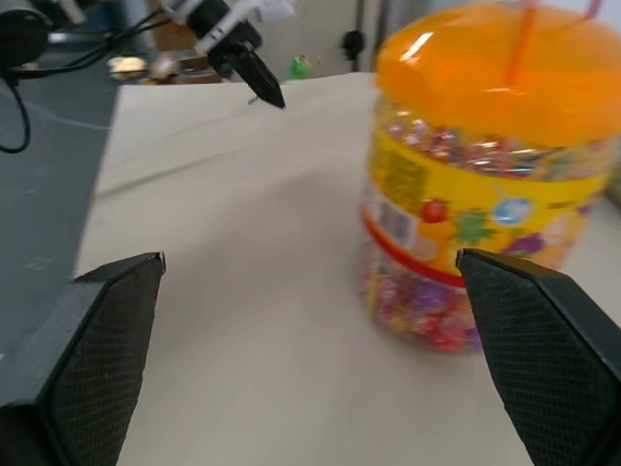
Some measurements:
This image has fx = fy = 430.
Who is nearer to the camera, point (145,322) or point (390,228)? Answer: Point (145,322).
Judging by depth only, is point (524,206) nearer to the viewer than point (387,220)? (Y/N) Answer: Y.
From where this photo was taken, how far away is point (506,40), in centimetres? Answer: Roughly 19.7 centimetres.
